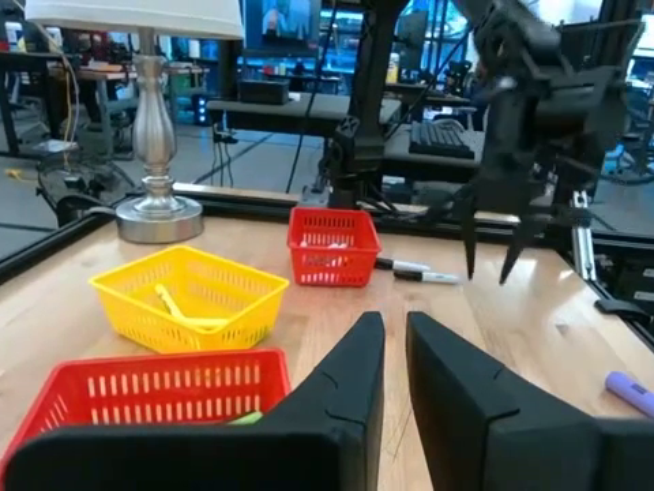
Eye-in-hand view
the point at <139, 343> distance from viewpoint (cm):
41.8
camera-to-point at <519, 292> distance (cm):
57.4
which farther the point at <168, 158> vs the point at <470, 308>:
point at <168, 158>
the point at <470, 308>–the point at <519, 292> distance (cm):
9.6
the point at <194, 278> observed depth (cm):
49.5
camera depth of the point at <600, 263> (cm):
73.2
